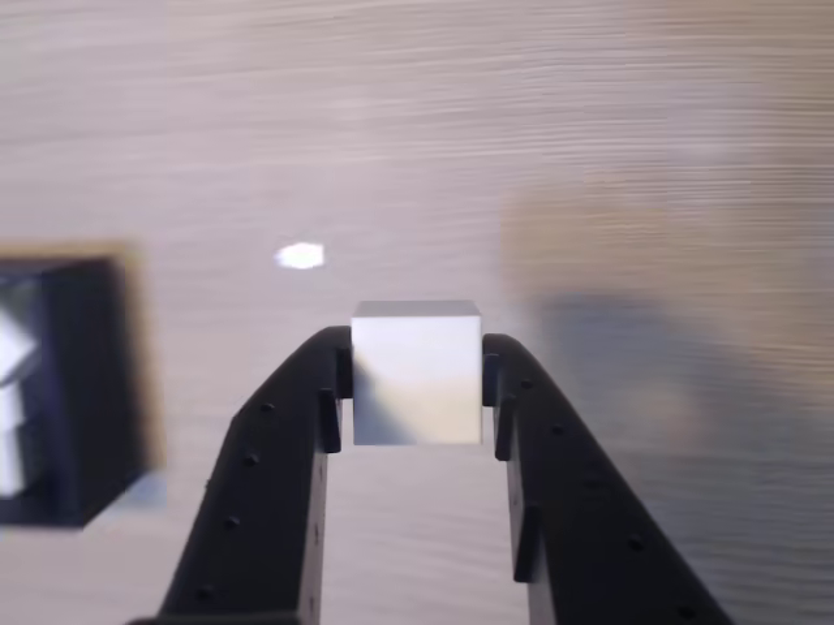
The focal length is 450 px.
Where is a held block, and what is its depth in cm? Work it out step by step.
Position in the image: (417, 373)
Edge pixels: (353, 373), (481, 373)
Apparent size = 481 - 353 = 128 px
Actual size ≈ 3.3 cm
Depth = focal length * actual size / apparent size = 450 * 3.3 / 128 = 11.6 cm
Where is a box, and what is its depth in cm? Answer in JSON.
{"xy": [82, 378], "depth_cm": 21.0}
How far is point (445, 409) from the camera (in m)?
0.119
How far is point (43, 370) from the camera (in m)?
0.197
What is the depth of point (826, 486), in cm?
19.3
